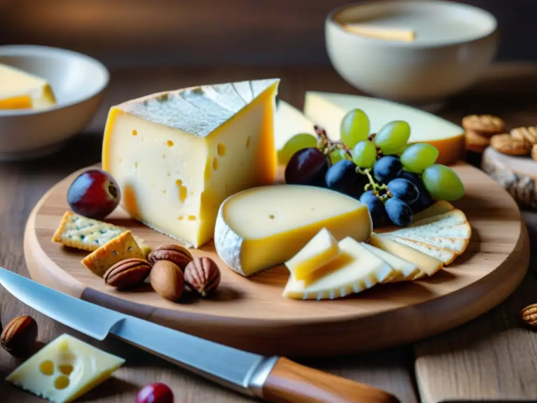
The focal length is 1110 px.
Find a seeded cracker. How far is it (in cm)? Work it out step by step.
Location: (113, 253)
Opposite edges: (86, 266), (136, 242)
Apparent size = √((136 - 86)² + (266 - 242)²) = 55 px
Physical size ≈ 2.8 cm
Distance from the camera = focal length × physical size / apparent size = 1110 × 2.8 / 55 = 56.5 cm
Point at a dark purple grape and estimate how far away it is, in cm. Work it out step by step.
Location: (308, 168)
Opposite edges: (285, 176), (330, 159)
Apparent size = √((330 - 285)² + (176 - 159)²) = 48 px
Physical size ≈ 2.8 cm
Distance from the camera = focal length × physical size / apparent size = 1110 × 2.8 / 48 = 64.8 cm
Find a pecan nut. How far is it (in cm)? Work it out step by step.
Location: (127, 273)
Opposite edges: (105, 281), (150, 266)
Apparent size = √((150 - 105)² + (281 - 266)²) = 47 px
Physical size ≈ 2.4 cm
Distance from the camera = focal length × physical size / apparent size = 1110 × 2.4 / 47 = 56.7 cm
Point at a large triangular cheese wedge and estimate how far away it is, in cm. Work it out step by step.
Location: (191, 152)
Opposite edges: (121, 191), (274, 103)
Apparent size = √((274 - 121)² + (191 - 103)²) = 177 px
Physical size ≈ 10.0 cm
Distance from the camera = focal length × physical size / apparent size = 1110 × 10.0 / 177 = 62.7 cm
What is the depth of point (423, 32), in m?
0.818
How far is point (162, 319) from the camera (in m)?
0.534
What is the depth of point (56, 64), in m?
0.795
